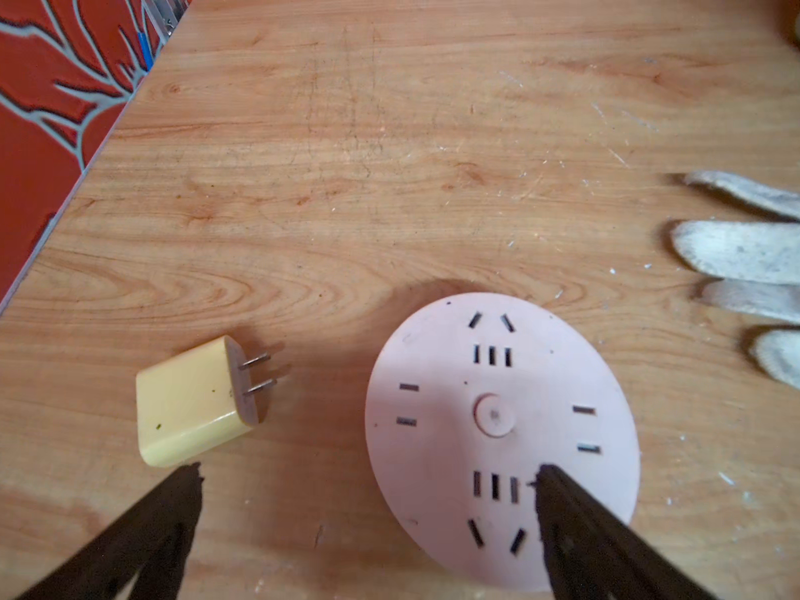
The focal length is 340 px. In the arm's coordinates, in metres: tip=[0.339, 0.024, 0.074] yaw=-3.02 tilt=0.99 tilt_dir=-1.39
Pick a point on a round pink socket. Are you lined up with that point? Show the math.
Round pink socket: pixel (501, 437)
Where the gripper would land if lowered straight down: (373, 486)
Gap right in the picture: about 0.048 m
Gap up in the picture: about 0.013 m
Picture right, in the arm's axes = (cos(yaw), sin(yaw)) = (cos(-3.02), sin(-3.02)) = (-0.993, -0.121)
Picture up, in the arm's axes = (-sin(yaw), cos(yaw)) = (0.121, -0.993)
Move = gap right * picture right + gap up * picture up = 0.048 * (-0.993, -0.121) + 0.013 * (0.121, -0.993) = (-0.046, -0.019) m
Goal = tip + move = (0.339, 0.024) + (-0.046, -0.019) = (0.293, 0.005) m
Length of the move = sqrt((-0.046)^2 + (-0.019)^2) = 0.050 m
Lined up (within 0.02 m)? 0.050 >= 0.02, so no
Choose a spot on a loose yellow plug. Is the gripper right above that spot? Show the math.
Loose yellow plug: pixel (194, 402)
Where the gripper would land if lowered straight down: (373, 486)
Gap right in the picture: about -0.077 m
Gap up in the picture: about 0.031 m
Picture right, in the arm's axes = (cos(yaw), sin(yaw)) = (cos(-3.02), sin(-3.02)) = (-0.993, -0.121)
Picture up, in the arm's axes = (-sin(yaw), cos(yaw)) = (0.121, -0.993)
Move = gap right * picture right + gap up * picture up = -0.077 * (-0.993, -0.121) + 0.031 * (0.121, -0.993) = (0.080, -0.021) m
Goal = tip + move = (0.339, 0.024) + (0.080, -0.021) = (0.419, 0.003) m
Length of the move = sqrt(0.080^2 + (-0.021)^2) = 0.083 m
Lined up (within 0.02 m)? 0.083 >= 0.02, so no
